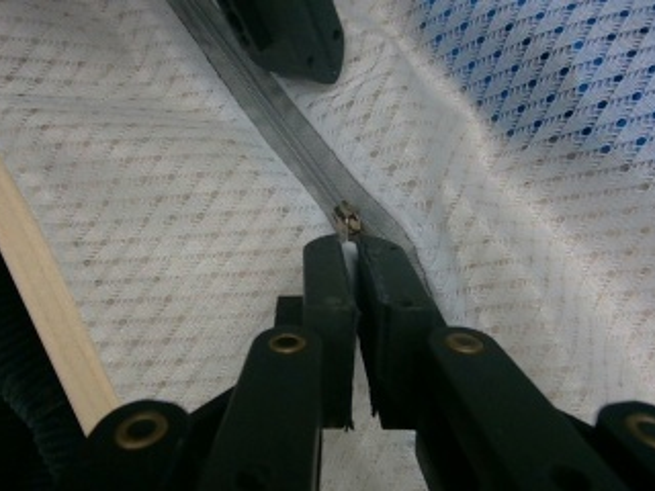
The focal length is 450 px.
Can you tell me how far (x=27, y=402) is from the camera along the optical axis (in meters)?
0.123

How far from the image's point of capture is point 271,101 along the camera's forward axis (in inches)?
5.20

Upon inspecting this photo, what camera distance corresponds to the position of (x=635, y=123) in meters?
0.115

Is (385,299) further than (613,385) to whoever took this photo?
No

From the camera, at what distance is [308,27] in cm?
10.9

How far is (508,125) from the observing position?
129mm

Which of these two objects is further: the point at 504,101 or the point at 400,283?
the point at 504,101

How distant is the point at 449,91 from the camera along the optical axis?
0.445 ft

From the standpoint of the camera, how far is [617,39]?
116mm

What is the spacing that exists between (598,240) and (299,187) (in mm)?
84

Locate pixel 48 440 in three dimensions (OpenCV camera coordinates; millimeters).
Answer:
(-79, 55, 122)

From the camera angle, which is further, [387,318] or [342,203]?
[342,203]

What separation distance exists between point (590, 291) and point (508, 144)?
4.7 cm

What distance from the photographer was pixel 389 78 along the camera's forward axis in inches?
5.26

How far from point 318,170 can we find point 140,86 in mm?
62

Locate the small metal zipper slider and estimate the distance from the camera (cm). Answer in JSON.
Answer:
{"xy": [346, 221], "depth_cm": 10.5}

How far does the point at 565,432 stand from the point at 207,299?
0.308ft

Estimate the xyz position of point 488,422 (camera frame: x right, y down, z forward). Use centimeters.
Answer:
(1.9, 2.1, 5.3)
